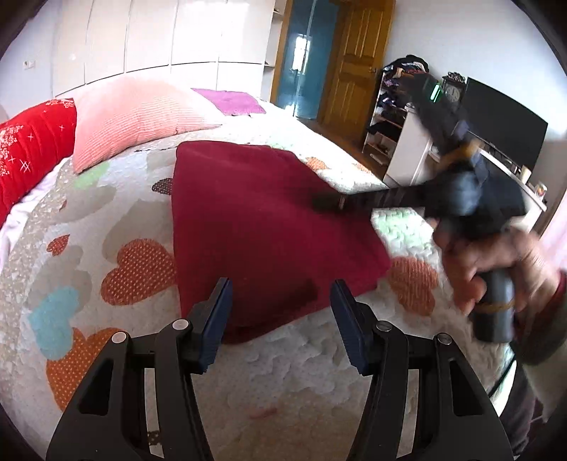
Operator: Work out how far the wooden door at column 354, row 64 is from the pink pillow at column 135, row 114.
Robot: 110.9 in or so.
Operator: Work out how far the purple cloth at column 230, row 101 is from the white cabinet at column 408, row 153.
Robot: 52.5 in or so.
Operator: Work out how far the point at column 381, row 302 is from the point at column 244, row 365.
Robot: 5.8 in or so.
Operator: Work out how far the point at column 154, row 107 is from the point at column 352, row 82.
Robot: 107.4 in or so.
